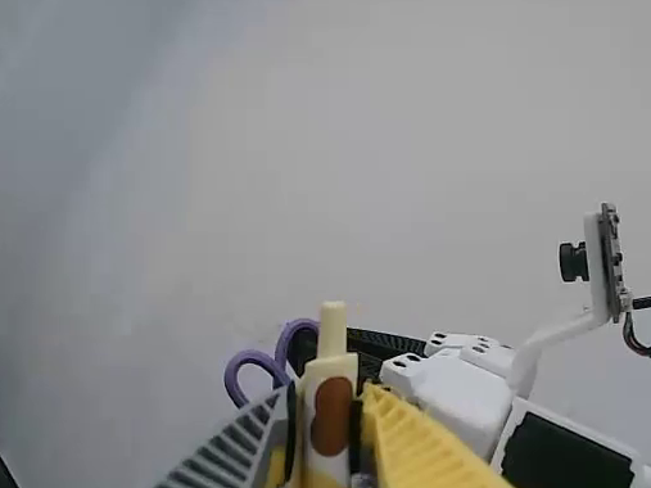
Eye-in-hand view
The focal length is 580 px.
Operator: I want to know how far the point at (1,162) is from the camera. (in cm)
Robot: approximately 172.7 cm
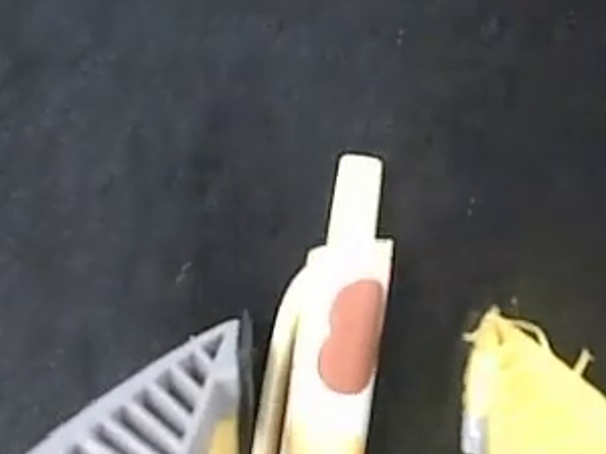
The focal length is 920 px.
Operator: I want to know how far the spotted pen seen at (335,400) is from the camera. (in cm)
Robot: approximately 12.7 cm
